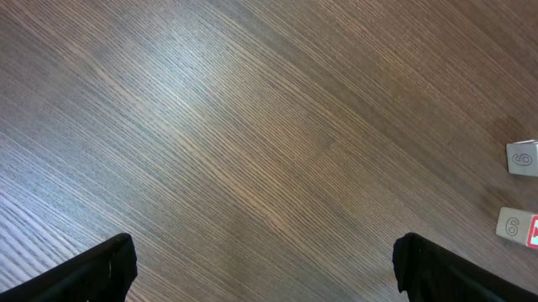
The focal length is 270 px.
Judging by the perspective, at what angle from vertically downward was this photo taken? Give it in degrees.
5 degrees

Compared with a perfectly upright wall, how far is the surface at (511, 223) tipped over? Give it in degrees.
1 degree

